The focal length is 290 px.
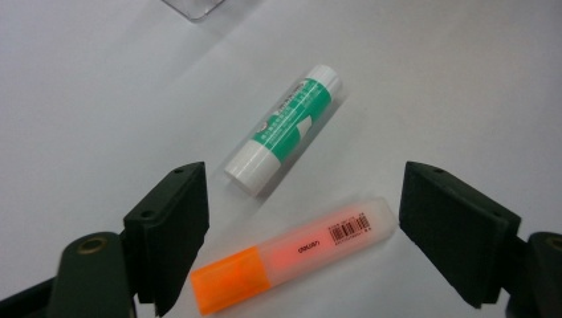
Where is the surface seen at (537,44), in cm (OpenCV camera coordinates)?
(20.0, -9.0, 22.3)

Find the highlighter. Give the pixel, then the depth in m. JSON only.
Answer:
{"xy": [292, 255], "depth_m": 0.157}

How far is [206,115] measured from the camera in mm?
207

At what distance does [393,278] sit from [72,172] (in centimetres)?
21.7

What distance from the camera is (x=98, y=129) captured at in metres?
0.205

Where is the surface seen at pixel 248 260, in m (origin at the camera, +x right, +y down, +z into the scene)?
(-0.018, 0.055, 0.156)

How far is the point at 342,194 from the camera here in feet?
0.604

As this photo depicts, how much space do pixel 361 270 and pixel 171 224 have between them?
13.0 centimetres

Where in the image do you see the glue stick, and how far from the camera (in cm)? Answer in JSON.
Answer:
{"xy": [285, 125], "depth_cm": 17.5}

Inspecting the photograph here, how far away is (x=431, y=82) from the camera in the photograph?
0.697ft

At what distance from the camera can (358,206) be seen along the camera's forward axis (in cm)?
16.8

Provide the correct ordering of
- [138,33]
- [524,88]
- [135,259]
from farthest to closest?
[138,33] > [524,88] > [135,259]

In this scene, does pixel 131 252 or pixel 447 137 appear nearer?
pixel 131 252

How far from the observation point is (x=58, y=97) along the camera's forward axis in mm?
215

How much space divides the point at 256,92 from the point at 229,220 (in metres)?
0.095

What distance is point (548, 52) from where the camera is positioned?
220 millimetres

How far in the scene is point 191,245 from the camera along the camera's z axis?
0.280 ft

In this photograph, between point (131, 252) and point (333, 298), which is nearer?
point (131, 252)

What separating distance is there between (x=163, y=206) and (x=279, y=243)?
0.099 meters
